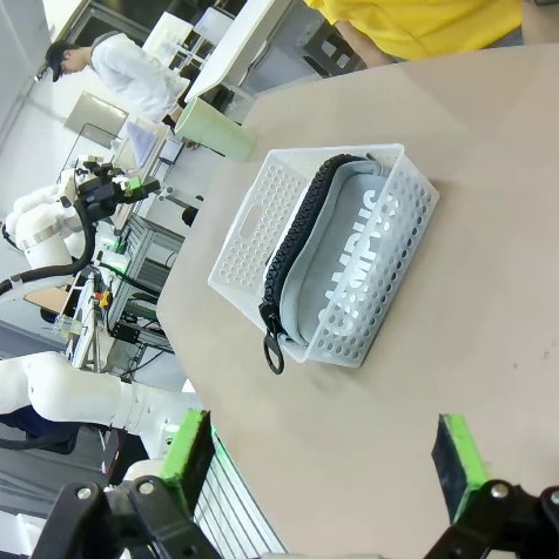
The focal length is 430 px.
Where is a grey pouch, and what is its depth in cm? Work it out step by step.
Pixel: (305, 261)
Edge pixels: (265, 355), (358, 157)
Size in pixels = √((358 - 265)² + (355 - 157)²) = 219 px
True size ≈ 21.7 cm
Distance = focal length × true size / size in pixels = 430 × 21.7 / 219 = 42.6 cm
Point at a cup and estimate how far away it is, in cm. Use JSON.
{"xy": [201, 123], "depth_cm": 79.5}
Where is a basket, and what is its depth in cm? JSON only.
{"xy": [392, 222], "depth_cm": 37.4}
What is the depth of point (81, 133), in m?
3.829
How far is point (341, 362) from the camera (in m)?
0.394
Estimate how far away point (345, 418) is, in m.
0.399
